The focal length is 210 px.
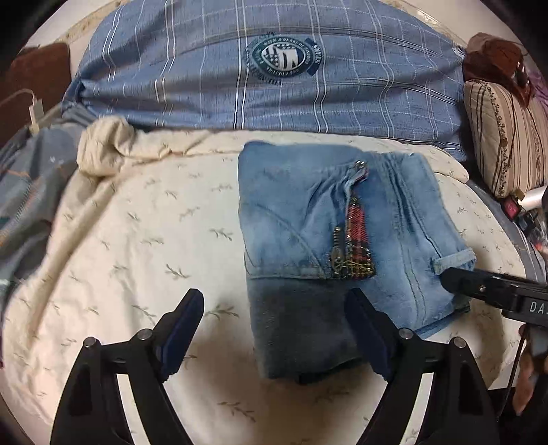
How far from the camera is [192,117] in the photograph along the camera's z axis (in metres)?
0.332

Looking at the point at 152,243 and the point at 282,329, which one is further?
the point at 152,243

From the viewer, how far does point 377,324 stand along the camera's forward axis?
74 mm

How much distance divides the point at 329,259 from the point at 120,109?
473mm

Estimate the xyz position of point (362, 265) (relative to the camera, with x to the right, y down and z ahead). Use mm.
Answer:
(53, 18, 116)

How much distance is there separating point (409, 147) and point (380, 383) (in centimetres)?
43.6

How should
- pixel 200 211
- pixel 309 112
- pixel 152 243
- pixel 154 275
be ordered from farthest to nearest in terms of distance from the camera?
pixel 309 112 > pixel 200 211 > pixel 152 243 > pixel 154 275

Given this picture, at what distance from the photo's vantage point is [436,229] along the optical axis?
0.472 feet

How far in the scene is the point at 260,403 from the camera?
0.107 meters

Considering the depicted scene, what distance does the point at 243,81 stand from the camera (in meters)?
0.313

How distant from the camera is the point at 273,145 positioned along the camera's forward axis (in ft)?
0.668

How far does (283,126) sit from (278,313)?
33.7 centimetres

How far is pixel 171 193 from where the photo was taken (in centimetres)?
23.6

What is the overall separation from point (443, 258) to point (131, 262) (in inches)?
10.54

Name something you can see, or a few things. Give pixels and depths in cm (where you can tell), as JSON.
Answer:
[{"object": "striped cushion", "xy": [507, 137]}, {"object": "cream bedsheet", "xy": [137, 246], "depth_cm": 17.8}, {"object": "blue checked quilt", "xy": [274, 79], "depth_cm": 31.7}]

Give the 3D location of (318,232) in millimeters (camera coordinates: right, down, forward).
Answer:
(29, -1, 134)

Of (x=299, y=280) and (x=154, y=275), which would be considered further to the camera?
(x=154, y=275)

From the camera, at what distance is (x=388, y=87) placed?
317 millimetres
